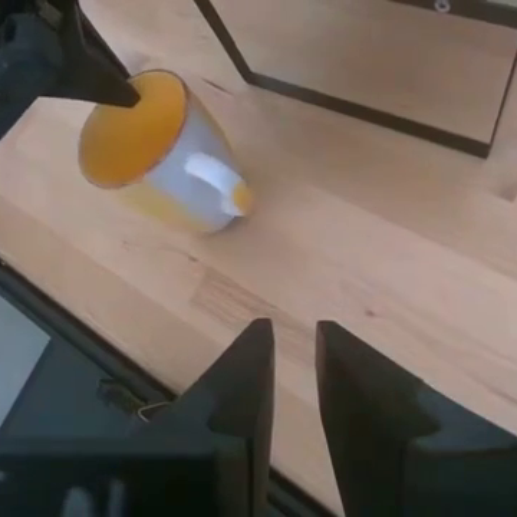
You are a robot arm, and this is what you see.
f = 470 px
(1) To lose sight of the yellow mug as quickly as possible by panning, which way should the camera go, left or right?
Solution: Right
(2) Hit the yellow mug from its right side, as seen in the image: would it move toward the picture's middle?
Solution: No
